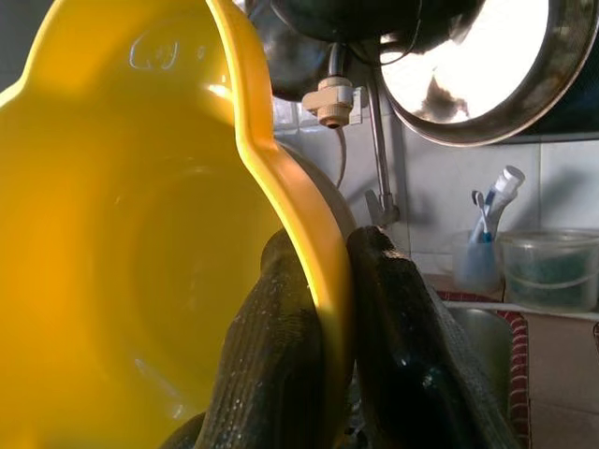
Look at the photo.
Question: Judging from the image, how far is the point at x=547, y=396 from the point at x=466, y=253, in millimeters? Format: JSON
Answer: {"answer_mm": 225}

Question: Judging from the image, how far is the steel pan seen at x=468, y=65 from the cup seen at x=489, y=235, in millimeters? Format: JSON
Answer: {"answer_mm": 228}

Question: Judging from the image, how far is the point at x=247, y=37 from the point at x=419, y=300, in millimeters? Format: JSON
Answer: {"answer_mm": 59}

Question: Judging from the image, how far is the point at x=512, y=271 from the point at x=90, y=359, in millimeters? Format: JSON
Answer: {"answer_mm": 493}

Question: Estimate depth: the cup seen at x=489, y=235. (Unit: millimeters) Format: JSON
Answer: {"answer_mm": 526}

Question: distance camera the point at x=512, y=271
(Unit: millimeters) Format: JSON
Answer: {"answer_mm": 486}

